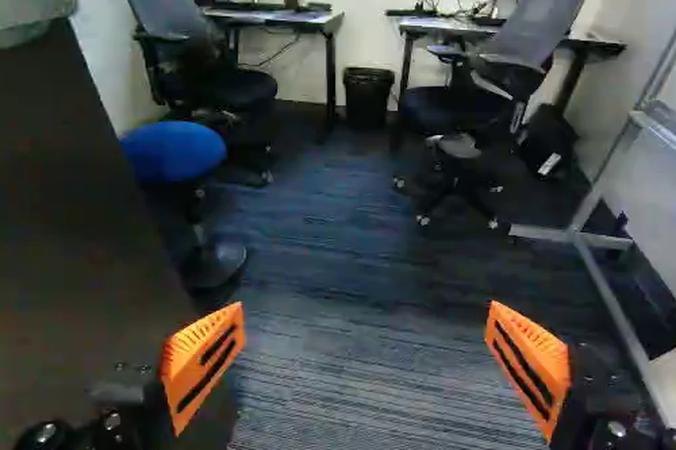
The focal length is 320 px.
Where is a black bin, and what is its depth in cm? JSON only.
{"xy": [368, 93], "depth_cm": 236.3}
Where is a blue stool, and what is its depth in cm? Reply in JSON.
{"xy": [172, 153], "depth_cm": 95.5}
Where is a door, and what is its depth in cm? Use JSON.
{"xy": [35, 250], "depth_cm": 30.9}
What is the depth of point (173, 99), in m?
1.53
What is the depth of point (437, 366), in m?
1.06
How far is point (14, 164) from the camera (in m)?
0.28
